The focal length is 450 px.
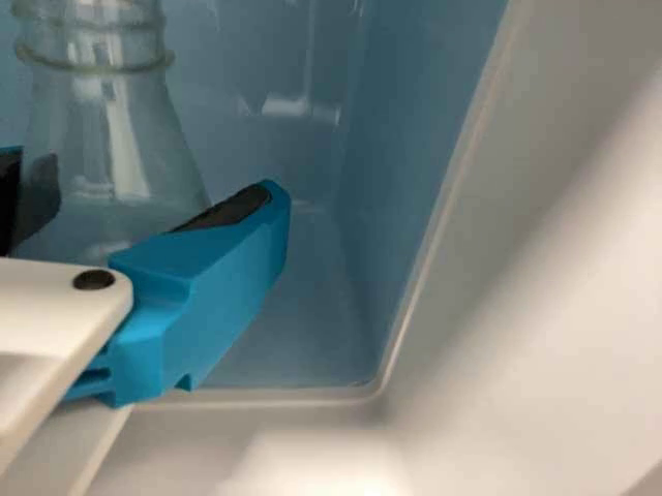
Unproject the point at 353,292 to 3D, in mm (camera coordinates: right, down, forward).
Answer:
(12, 21, 209)

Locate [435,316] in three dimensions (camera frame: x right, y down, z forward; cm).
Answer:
(3.2, 2.0, 13.1)

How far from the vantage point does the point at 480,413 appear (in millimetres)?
105

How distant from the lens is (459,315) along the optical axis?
4.64 inches

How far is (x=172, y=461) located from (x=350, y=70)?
0.180 meters

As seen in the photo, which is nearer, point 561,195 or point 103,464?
point 561,195

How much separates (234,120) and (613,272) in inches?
7.55

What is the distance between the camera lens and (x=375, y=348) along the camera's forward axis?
7.01 inches

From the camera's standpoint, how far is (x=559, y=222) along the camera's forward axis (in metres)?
0.082

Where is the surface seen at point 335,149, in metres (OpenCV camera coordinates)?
(0.005, -0.053, 0.241)

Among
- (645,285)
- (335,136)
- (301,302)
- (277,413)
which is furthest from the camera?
(335,136)

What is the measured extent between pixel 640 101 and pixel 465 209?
0.053 metres

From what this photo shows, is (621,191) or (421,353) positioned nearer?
(621,191)

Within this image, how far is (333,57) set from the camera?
212 millimetres

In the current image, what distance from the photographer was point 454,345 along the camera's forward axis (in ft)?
0.391

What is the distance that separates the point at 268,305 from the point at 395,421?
73 mm

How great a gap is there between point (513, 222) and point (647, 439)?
0.047 meters

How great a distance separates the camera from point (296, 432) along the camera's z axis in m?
0.161

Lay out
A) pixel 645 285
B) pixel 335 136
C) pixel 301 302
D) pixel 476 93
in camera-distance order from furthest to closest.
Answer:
pixel 335 136, pixel 301 302, pixel 476 93, pixel 645 285

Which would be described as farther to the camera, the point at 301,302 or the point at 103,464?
the point at 301,302

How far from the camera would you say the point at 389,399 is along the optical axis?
0.164 metres

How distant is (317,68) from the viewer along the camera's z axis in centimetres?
21.4

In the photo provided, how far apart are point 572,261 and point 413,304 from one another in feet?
0.240
